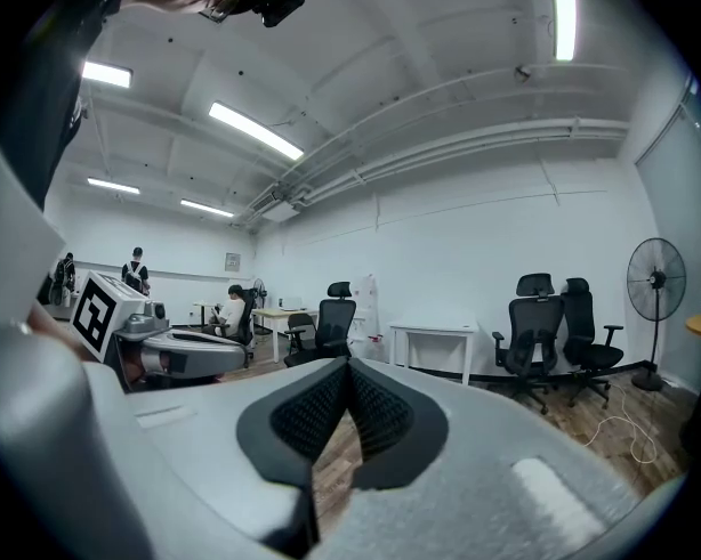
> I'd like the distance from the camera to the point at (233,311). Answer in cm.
Approximately 206.9 cm
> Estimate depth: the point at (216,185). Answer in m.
Approximately 2.853 m
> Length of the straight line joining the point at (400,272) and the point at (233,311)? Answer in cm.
Approximately 232.7 cm
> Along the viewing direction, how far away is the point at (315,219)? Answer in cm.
Approximately 333.0 cm
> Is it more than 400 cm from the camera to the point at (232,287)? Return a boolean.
False
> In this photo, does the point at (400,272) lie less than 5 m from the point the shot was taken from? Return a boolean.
True
